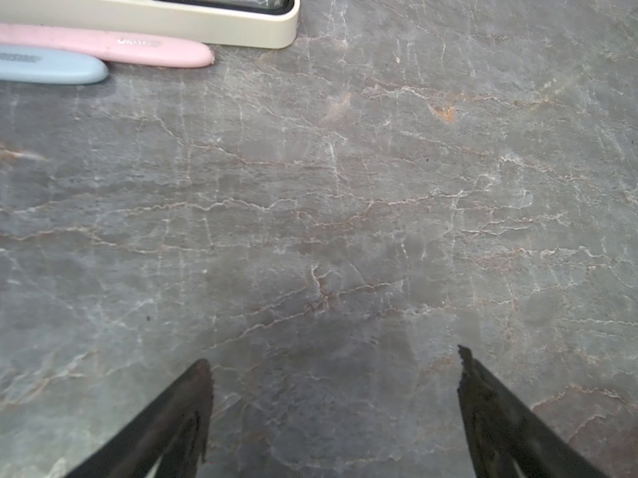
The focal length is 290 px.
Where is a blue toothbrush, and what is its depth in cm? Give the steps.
Position in the image: (12, 63)
Endpoints: (14, 81), (17, 45)
Span in pixels = √((17 - 14)² + (81 - 45)²) = 36 px
Actual span ≈ 1.5 cm
Depth = focal length × actual span / span in pixels = 290 × 1.5 / 36 = 12.1 cm
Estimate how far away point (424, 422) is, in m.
0.14
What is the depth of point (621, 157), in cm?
24.1
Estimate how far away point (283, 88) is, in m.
0.17
